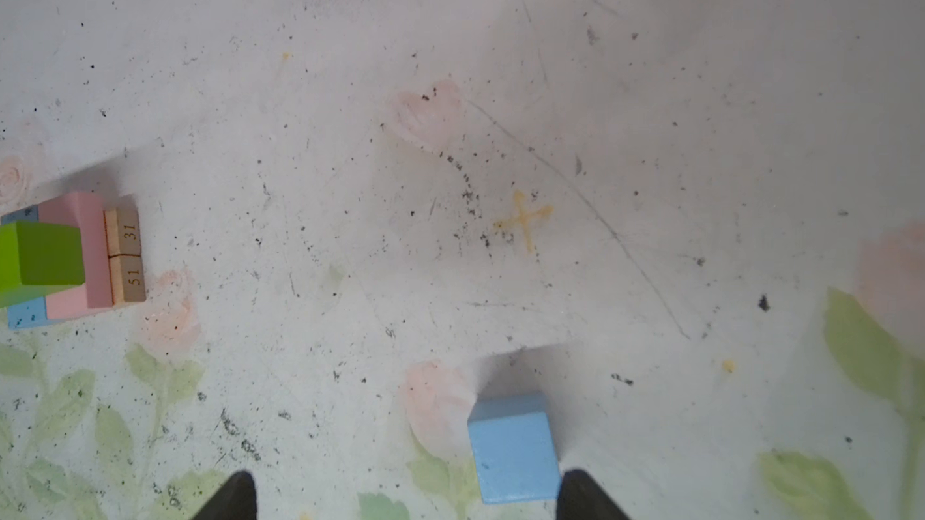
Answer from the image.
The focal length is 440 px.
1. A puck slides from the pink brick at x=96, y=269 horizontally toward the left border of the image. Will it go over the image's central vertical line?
no
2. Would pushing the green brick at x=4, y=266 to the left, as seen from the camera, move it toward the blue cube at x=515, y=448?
no
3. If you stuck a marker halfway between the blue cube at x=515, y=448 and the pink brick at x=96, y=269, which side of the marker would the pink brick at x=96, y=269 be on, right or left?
left
